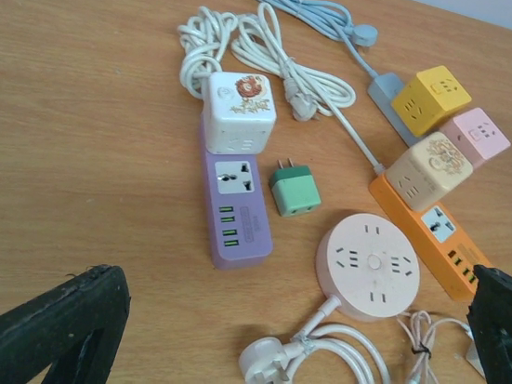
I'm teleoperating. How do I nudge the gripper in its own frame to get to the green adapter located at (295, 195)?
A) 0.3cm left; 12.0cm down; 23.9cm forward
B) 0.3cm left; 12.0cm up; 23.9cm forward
A

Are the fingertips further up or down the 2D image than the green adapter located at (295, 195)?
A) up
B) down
B

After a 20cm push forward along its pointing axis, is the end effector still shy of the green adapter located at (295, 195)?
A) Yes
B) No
A

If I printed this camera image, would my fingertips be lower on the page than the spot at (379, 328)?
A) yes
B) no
B

